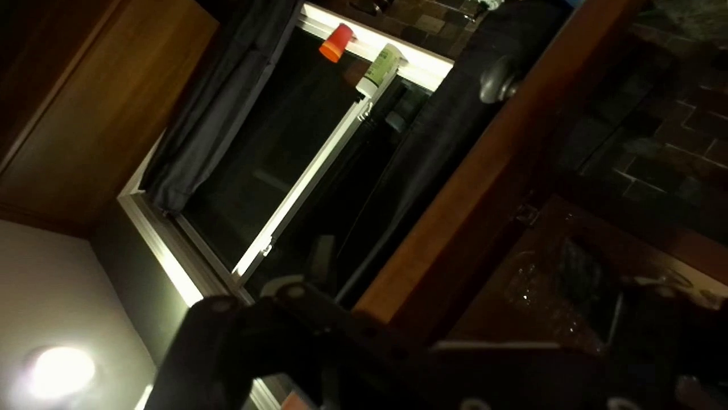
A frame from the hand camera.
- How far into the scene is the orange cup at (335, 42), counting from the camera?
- 1.475 metres
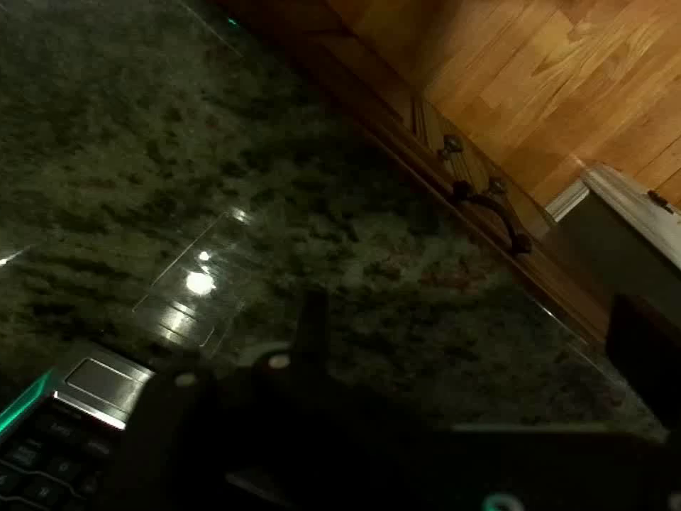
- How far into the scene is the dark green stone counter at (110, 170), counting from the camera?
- 0.367 metres
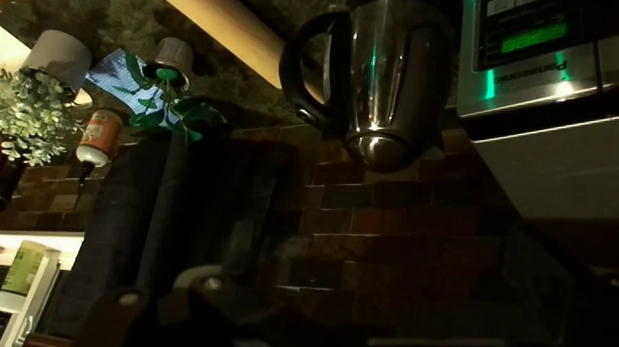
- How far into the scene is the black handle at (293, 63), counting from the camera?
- 0.576 metres
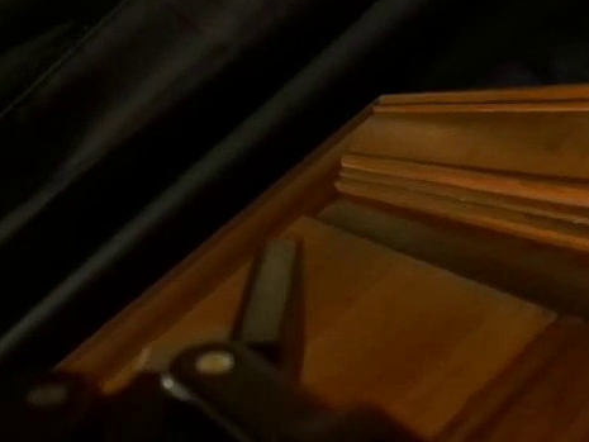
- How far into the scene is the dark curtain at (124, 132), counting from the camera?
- 0.991 metres
